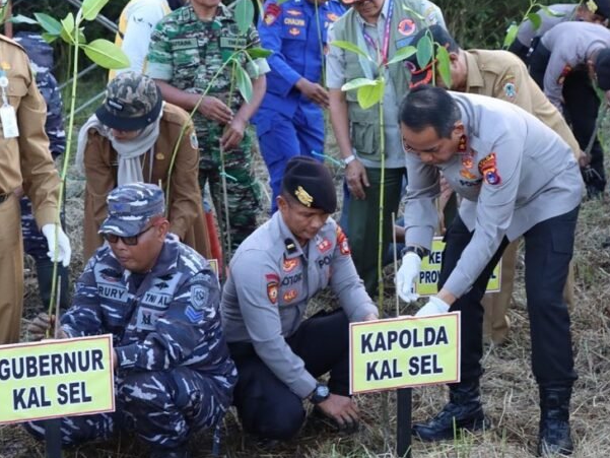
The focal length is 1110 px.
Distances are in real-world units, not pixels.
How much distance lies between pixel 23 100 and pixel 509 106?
1617mm

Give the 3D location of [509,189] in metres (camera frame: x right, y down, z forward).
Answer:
(0.65, -0.13, 3.51)

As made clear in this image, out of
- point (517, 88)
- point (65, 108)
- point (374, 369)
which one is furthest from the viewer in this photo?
point (65, 108)

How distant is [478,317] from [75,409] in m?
1.49

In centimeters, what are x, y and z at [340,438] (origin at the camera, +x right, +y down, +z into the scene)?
(13, 76, 401)

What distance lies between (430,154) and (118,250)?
105cm

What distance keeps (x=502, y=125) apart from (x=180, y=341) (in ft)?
4.12

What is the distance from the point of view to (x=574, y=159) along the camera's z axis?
383 centimetres

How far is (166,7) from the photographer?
5012 mm

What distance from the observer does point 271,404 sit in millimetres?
3865

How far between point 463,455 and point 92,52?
180 centimetres

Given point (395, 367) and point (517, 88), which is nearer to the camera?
point (395, 367)

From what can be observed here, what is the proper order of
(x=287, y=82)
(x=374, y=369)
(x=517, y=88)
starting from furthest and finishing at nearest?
(x=287, y=82) > (x=517, y=88) > (x=374, y=369)

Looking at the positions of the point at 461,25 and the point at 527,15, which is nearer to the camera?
the point at 527,15

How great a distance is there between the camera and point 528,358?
4.77 metres

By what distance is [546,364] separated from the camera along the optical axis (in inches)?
148

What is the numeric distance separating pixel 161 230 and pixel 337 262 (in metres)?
0.71

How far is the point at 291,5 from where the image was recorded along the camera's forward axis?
224 inches

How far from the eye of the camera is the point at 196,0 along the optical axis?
479cm

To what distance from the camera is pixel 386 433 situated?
13.0ft

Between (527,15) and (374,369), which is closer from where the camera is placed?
(374,369)

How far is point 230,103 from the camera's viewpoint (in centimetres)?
493

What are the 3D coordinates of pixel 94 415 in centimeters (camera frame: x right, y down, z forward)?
(-71, 63, 375)
